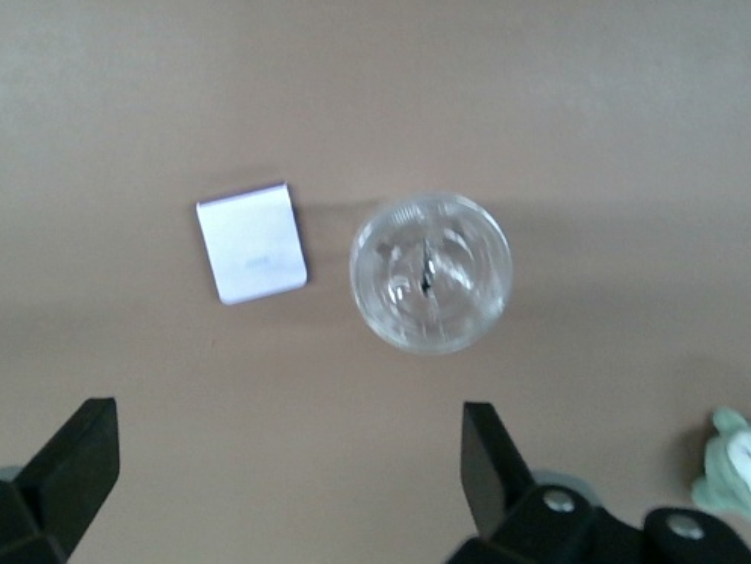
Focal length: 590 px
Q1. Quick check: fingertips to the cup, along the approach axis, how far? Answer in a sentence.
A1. The forward offset of the cup from the gripper's fingertips along the gripper's axis is 19.4 centimeters.

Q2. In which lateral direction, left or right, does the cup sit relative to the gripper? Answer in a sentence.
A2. To bring the tool in line with the cup, nudge it right.

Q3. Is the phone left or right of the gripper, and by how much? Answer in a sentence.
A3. The lateral move that lines the hand up with the phone is 5.5 centimeters left.

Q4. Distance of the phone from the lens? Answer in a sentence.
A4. The picture puts the phone at a depth of 48.3 centimeters.

